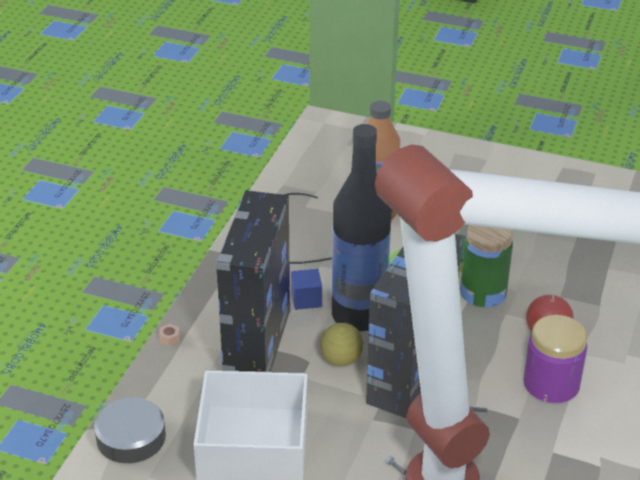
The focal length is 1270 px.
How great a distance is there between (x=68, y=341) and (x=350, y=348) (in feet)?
4.783

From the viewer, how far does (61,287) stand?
122.15 inches

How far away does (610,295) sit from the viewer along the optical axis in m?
1.787

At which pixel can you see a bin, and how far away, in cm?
(251,422), 159.0 cm

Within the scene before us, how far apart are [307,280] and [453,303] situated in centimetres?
49.6

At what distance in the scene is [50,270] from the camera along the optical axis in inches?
124.12

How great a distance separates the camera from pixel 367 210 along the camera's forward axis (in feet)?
5.269

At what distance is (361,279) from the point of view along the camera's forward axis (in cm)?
166.8

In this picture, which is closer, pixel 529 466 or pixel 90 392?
pixel 529 466

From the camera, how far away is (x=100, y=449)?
1.542m

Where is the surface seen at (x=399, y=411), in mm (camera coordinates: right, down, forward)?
(100, 215, 1598)

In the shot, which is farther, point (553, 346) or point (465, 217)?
point (553, 346)

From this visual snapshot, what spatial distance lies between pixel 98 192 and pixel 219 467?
200.4cm

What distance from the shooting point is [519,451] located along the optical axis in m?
1.558

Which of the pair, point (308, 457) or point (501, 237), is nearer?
point (308, 457)

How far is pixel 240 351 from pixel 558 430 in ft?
1.345

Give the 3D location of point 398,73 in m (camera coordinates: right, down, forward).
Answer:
(0.240, -0.509, 3.893)

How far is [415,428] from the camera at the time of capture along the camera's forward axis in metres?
1.438
